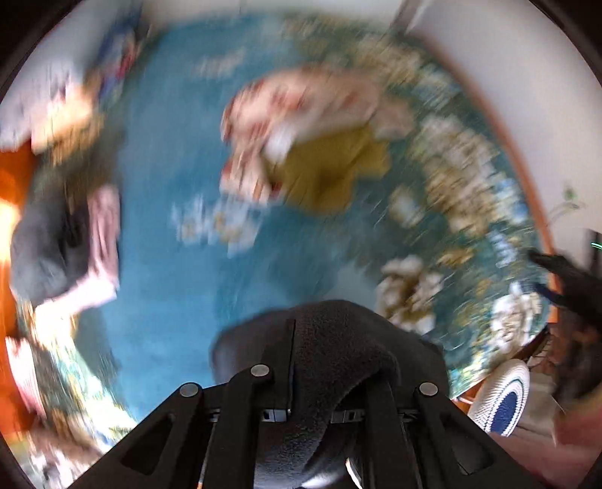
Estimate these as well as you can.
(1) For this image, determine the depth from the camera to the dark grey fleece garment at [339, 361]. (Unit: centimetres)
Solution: 7.7 centimetres.
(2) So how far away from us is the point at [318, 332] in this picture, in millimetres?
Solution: 91 millimetres.
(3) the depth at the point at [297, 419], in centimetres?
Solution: 6.0 centimetres.
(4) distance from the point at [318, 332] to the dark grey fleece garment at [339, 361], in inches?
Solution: 0.7 inches.
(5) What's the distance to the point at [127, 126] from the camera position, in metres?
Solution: 0.400 metres.
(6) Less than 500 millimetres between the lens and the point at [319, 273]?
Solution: Yes.
